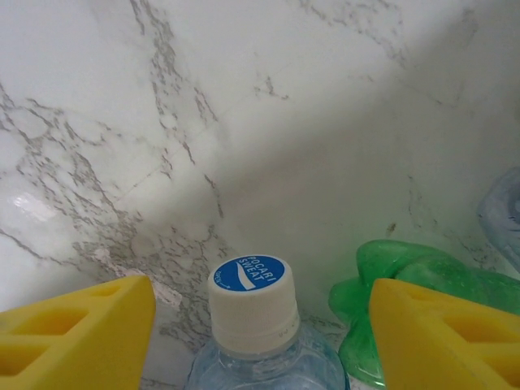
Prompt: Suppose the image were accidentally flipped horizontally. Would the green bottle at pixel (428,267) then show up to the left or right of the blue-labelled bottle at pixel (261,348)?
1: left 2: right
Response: 1

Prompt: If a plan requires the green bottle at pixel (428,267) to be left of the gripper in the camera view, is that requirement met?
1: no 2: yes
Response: 1

